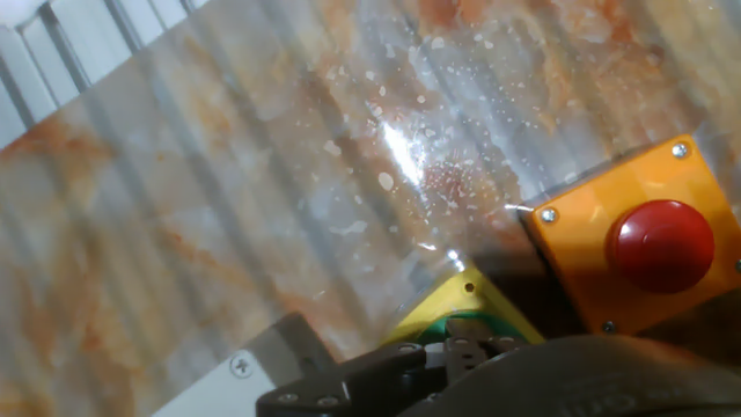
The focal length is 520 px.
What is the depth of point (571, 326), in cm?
30.7
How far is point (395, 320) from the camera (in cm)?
32.0
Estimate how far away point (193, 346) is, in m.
0.339
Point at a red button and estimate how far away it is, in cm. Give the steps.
Location: (662, 243)
Endpoints: (661, 200), (661, 292)
Span in pixels = 292 − 200 = 92 px
Actual span ≈ 3.8 cm
Distance from the camera = focal length × actual span / span in pixels = 520 × 3.8 / 92 = 21.5 cm
